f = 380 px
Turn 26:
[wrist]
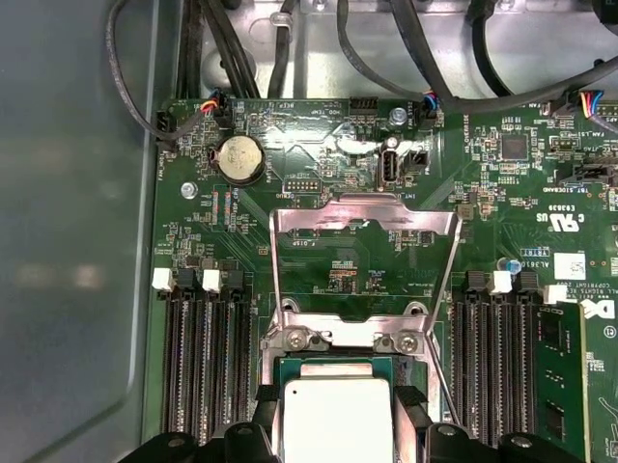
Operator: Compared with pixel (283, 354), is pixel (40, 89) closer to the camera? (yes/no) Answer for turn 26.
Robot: yes
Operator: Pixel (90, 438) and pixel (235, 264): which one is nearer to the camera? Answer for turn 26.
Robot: pixel (90, 438)
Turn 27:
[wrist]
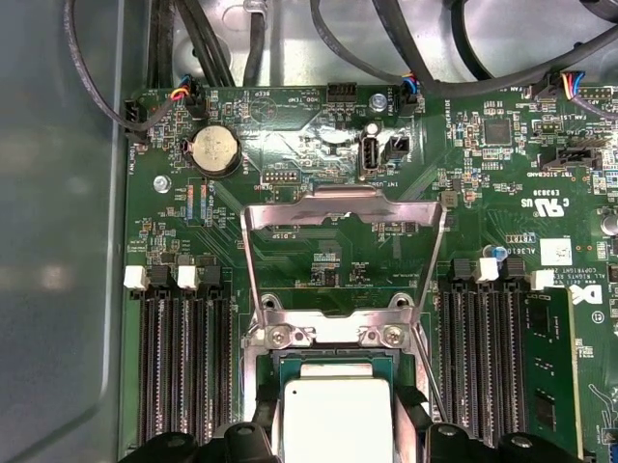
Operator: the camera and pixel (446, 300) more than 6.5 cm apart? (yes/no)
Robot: yes
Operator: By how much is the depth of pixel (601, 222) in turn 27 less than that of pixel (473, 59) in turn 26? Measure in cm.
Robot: 2.6 cm
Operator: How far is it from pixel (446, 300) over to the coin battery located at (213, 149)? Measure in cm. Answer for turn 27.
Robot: roughly 11.6 cm
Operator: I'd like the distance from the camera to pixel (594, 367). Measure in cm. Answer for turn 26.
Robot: roughly 16.0 cm
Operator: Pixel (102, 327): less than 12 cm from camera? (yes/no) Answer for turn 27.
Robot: no
